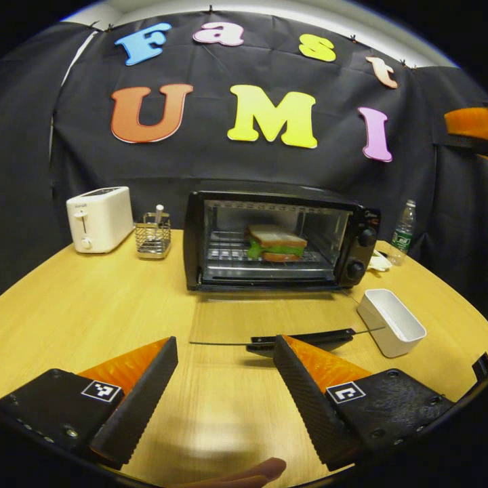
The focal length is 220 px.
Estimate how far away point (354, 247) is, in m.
0.330
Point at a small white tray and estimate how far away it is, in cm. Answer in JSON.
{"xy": [376, 307], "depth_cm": 26.8}
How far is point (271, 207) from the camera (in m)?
0.302
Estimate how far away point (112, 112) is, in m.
0.556
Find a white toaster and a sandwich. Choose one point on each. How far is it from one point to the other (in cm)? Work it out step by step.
White toaster: pixel (99, 209), depth: about 42.0 cm
Sandwich: pixel (276, 245), depth: about 40.3 cm
Gap in the image plane: about 39.7 cm
Depth gap = 42.0 - 40.3 = 1.7 cm
Distance = sqrt(gap in the image plane^2 + depth gap^2) = sqrt(39.7^2 + 1.7^2) = 39.7 cm
